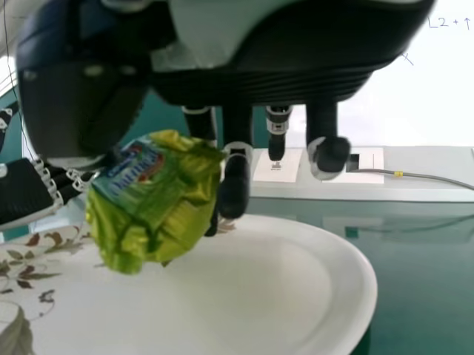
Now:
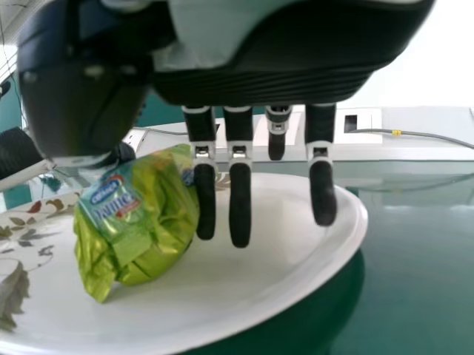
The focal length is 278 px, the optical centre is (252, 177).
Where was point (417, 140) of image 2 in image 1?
[418, 181]
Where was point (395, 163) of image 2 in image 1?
[396, 205]
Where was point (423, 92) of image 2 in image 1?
[425, 131]
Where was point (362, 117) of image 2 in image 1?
[364, 156]
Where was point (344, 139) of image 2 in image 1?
[346, 178]
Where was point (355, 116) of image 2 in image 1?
[357, 155]
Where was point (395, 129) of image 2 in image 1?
[397, 170]
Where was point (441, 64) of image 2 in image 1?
[443, 104]
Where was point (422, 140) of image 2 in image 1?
[423, 181]
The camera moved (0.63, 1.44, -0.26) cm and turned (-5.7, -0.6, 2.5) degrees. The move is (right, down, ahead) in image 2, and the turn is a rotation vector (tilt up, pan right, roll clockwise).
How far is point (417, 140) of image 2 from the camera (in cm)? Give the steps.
Match in image 1: (418, 181)
Lens distortion: too large to triangulate
Depth by eye ≈ 40.0 cm
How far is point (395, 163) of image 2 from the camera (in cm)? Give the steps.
Match in image 1: (396, 205)
Lens distortion: too large to triangulate
Depth by eye ≈ 39.0 cm
